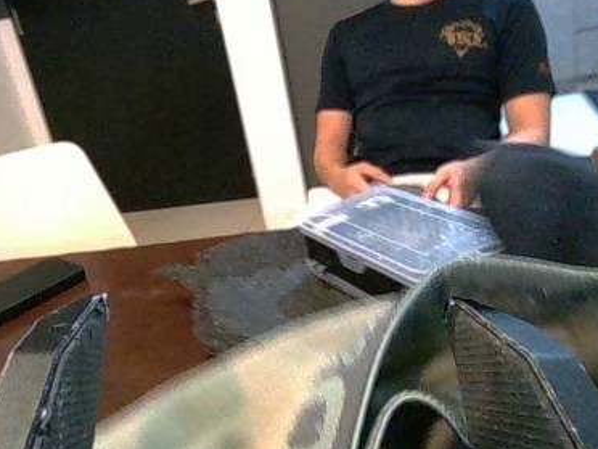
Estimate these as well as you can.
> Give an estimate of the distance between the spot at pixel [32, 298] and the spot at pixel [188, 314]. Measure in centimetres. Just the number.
19.0
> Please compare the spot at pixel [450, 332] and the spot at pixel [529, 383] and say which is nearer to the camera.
spot at pixel [529, 383]
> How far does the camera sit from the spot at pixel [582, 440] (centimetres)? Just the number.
7.7
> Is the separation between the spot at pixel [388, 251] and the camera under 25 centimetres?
nope
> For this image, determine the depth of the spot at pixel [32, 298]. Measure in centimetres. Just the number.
63.7
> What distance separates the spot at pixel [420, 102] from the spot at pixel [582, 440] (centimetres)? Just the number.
118.9
